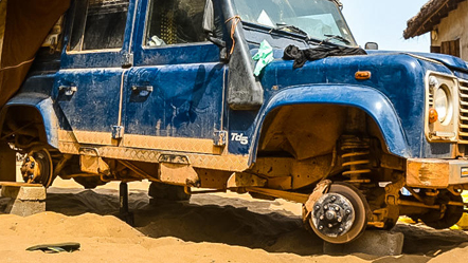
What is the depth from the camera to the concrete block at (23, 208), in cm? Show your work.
Opposite edges: (6, 207), (45, 207)
True span across the view ~ 37.5 cm
Span in pixels = 45 - 6 = 39 px
Focal length ~ 620 px
Distance = focal length * true span / span in pixels = 620 * 37.5 / 39 = 596.2 cm
